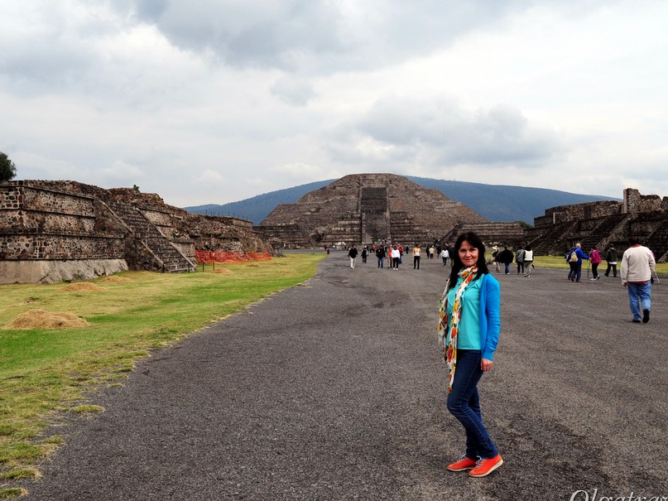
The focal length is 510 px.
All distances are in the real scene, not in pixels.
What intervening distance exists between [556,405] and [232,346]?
4868 mm

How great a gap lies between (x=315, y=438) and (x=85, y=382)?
324 cm

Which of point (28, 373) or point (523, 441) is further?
point (28, 373)

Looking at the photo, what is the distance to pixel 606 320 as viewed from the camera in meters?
10.3

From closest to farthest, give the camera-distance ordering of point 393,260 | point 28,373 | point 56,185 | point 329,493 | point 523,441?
point 329,493
point 523,441
point 28,373
point 56,185
point 393,260

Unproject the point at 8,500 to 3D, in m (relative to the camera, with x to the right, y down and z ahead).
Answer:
(-2.10, 1.62, 3.30)

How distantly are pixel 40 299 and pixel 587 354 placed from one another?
44.7ft

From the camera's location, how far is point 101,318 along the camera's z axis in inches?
431

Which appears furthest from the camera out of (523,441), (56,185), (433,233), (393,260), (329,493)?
(433,233)

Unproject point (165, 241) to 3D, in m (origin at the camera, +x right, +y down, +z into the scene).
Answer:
(-8.87, -0.47, 27.03)

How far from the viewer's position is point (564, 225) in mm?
48819

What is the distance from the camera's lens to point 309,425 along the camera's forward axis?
457 cm

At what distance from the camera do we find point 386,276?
898 inches

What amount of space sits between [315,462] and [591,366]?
4448 mm

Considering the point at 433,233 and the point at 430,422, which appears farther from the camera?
the point at 433,233

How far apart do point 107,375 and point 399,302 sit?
338 inches

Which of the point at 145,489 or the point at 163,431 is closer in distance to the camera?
the point at 145,489

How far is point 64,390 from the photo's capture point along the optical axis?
222 inches

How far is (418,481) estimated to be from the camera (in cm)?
348

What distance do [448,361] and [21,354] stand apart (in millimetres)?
6515

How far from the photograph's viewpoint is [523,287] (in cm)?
1755

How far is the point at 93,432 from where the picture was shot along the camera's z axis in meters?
4.46

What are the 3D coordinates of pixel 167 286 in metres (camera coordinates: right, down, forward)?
(-5.81, 1.28, 17.85)
